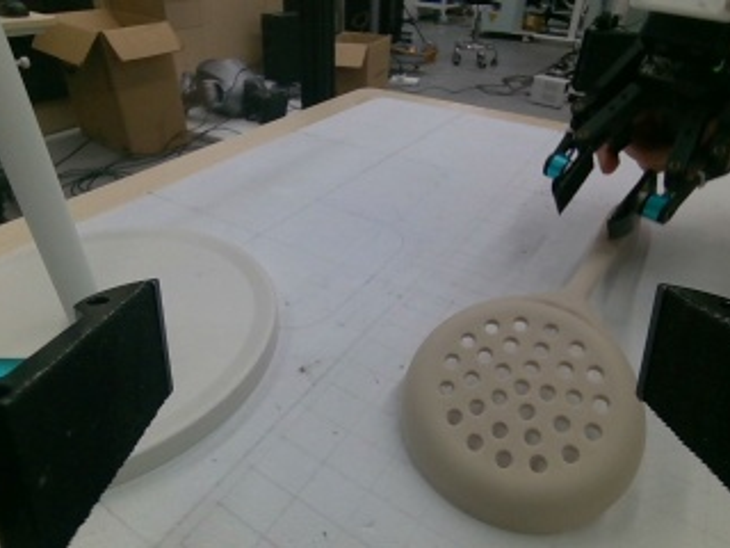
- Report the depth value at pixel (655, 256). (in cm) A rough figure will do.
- 37 cm.
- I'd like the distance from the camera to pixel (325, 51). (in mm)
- 1418 mm.
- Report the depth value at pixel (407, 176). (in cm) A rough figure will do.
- 48 cm.
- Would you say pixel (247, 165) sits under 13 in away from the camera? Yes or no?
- No.
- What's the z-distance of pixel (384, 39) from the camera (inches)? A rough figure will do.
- 109 in.
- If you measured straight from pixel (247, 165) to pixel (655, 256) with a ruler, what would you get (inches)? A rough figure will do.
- 14 in.
